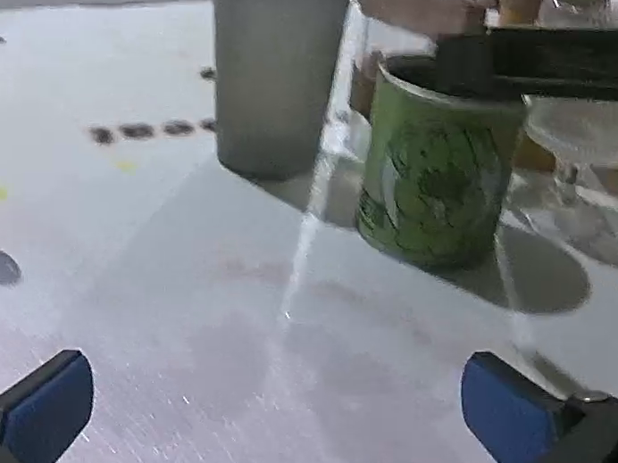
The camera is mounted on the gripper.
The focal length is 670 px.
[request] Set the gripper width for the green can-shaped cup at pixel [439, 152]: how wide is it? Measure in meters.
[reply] About 0.065 meters across.
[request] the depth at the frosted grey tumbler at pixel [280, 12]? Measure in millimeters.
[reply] Roughly 315 millimeters from the viewpoint.
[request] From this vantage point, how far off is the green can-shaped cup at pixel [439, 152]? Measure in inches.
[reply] That's 10.8 inches.
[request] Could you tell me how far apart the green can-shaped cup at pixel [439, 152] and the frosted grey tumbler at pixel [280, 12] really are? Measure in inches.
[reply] The distance is about 4.2 inches.
